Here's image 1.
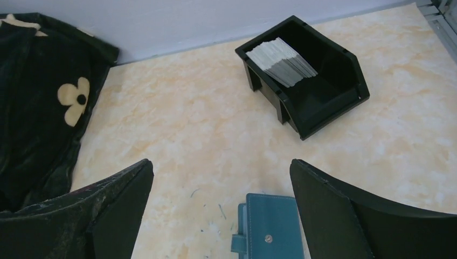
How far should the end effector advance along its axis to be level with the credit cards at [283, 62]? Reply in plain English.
Along the gripper's pointing direction, the credit cards at [283, 62] lie ahead of the fingertips by 23.3 centimeters.

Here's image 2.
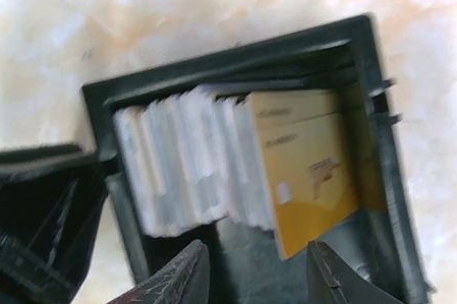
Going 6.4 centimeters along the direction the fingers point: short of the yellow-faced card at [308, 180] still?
No.

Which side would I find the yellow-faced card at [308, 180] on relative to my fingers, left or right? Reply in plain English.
To grasp the yellow-faced card at [308, 180], the jaws have to slide right.

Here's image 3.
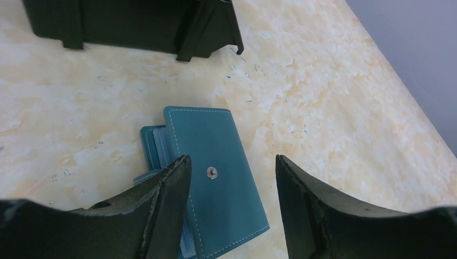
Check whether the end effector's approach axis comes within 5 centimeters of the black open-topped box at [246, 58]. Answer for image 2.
Yes.

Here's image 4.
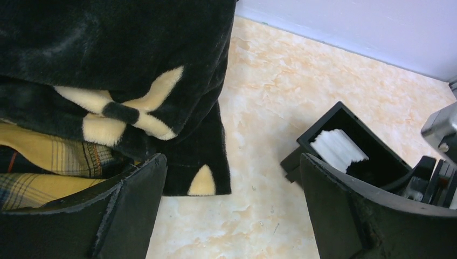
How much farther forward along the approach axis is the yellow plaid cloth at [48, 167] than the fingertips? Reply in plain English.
In the pointing direction, the distance still to close between the jaws and the yellow plaid cloth at [48, 167] is 0.9 centimeters.

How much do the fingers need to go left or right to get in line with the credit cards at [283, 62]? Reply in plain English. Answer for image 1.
The left/right displacement of the credit cards at [283, 62] relative to the tool tip is 8.9 centimeters to the right.

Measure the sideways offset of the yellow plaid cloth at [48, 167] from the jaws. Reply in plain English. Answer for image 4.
The arm's lateral step to align the jaws with the yellow plaid cloth at [48, 167] is 14.1 centimeters to the left.

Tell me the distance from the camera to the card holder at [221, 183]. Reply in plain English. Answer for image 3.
The photo places the card holder at [221, 183] at a depth of 16.4 centimeters.

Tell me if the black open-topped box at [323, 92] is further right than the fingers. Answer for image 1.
Yes.

